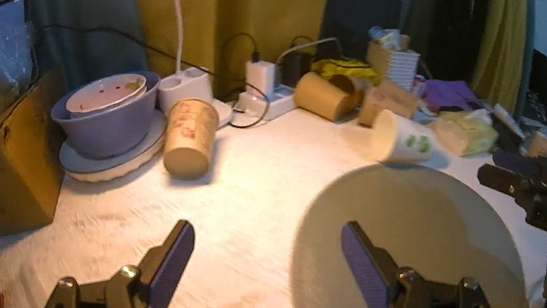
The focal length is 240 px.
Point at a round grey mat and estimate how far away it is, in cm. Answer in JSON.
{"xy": [415, 235], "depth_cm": 20.8}
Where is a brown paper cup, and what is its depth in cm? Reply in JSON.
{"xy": [189, 141], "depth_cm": 24.0}
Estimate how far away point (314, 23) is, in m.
0.41
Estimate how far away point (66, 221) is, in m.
0.20
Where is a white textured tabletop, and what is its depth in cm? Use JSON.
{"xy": [228, 207], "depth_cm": 24.1}
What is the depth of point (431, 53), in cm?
87.0
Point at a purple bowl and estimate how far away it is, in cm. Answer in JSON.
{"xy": [108, 129], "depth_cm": 23.1}
